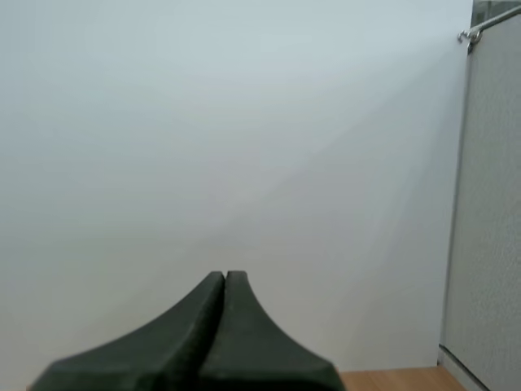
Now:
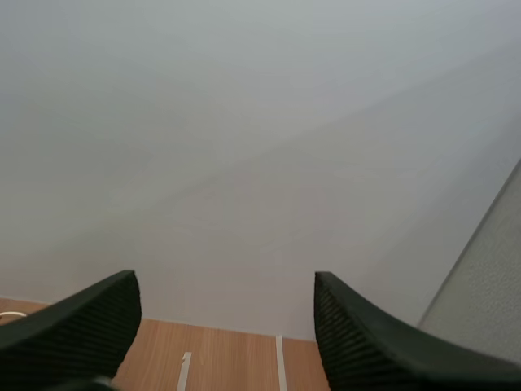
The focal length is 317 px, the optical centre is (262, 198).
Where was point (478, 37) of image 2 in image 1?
[385, 82]
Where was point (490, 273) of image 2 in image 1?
[475, 254]
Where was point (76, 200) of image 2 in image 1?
[115, 275]
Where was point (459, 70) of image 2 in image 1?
[382, 106]
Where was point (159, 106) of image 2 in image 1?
[172, 182]
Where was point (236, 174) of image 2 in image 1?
[240, 222]
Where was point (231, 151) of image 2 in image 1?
[232, 205]
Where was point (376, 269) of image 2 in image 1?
[381, 280]
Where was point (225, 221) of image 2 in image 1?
[239, 266]
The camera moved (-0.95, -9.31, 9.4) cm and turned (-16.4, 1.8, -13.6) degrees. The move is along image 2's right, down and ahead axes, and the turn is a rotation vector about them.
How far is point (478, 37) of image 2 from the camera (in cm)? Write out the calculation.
In image 1: (385, 82)
Lens distortion: small
Corrected for the turn = (385, 82) rotated by (16.4, -1.8, 13.6) degrees = (429, 6)
Parallax in x = 429 - 478 = -49 px
Pixels from centre = 429 - 262 = 167 px
Depth = (focal length * move right - pixels from centre * move ahead) / parallax = (317 * (-0.95) - 167 * 9.4) / (-49) = (-301.15 - 1569.8) / (-49) = -1870.95 / (-49) = 38.2 cm
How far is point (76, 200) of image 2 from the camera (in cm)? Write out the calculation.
In image 1: (115, 275)
Lens distortion: small
Corrected for the turn = (115, 275) rotated by (16.4, -1.8, 13.6) degrees = (101, 146)
Parallax in y = 146 - 200 = -54 px
Pixels from centre = 146 - 198 = -52 px
Depth = (focal length * move down - pixels from centre * move ahead) / parallax = (317 * (-9.31) - (-52) * 9.4) / (-54) = (-2951.27 - (-488.8)) / (-54) = -2462.47 / (-54) = 45.6 cm
